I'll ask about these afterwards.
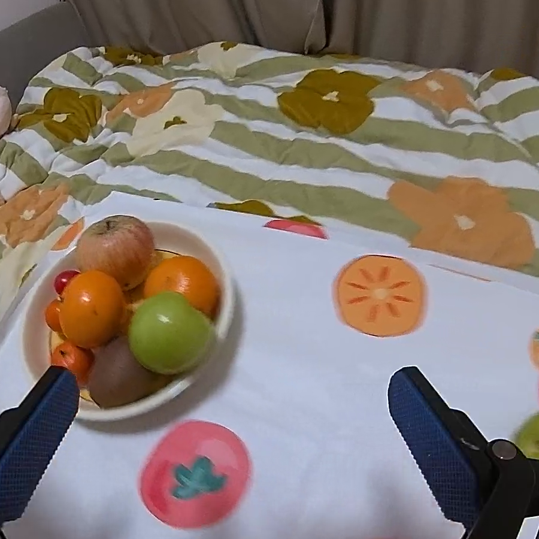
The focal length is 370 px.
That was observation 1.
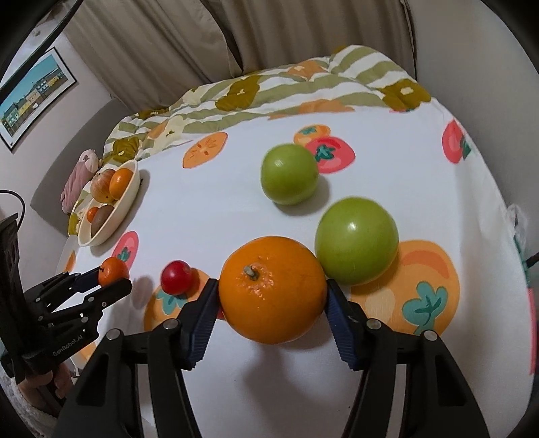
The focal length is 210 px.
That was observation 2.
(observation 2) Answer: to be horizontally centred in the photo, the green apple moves left.
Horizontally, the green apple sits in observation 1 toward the left.
